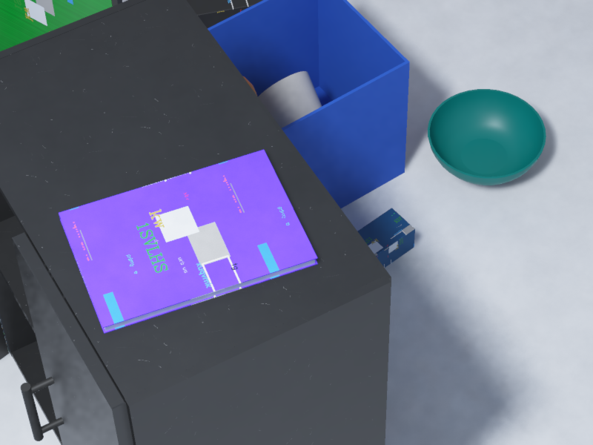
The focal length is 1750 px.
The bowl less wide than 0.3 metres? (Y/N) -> Y
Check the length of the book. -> It's 0.21 metres long.
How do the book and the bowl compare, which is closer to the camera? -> Looks like the book.
